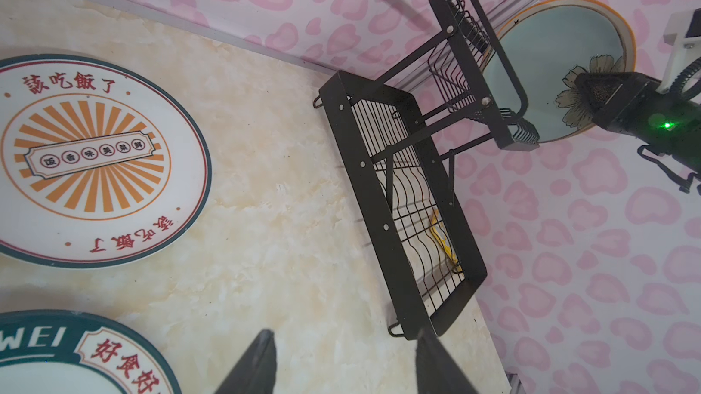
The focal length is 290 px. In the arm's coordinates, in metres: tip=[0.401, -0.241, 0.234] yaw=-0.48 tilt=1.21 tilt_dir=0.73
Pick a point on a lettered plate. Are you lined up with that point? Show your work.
Lettered plate: at (46, 373)
Going straight down, the gripper lands at: (152, 375)
Offset right in the image: about -0.059 m
Offset up in the image: about 0.000 m
Image right, in the arm's axes = (cos(yaw), sin(yaw)) = (cos(-0.48), sin(-0.48)) = (0.887, -0.462)
Image up, in the arm's axes = (-sin(yaw), cos(yaw)) = (0.462, 0.887)
Move = offset right * image right + offset up * image up = -0.059 * (0.887, -0.462) + 0.000 * (0.462, 0.887) = (-0.052, 0.027) m
New position = tip + move = (0.401, -0.241) + (-0.052, 0.027) = (0.349, -0.214) m
Distance to move = sqrt((-0.052)^2 + 0.027^2) = 0.059 m
Lined up (within 0.02 m)? 0.059 >= 0.02, so no
